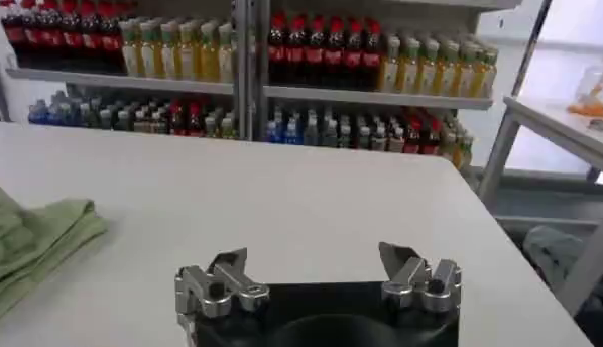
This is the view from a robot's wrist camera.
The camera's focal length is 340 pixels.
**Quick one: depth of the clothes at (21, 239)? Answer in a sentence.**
The depth is 34 centimetres.

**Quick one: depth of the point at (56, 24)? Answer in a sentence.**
The depth is 125 centimetres.

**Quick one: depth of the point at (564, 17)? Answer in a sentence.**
The depth is 167 centimetres.

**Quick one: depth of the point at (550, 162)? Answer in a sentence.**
The depth is 203 centimetres.

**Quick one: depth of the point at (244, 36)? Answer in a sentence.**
The depth is 114 centimetres.

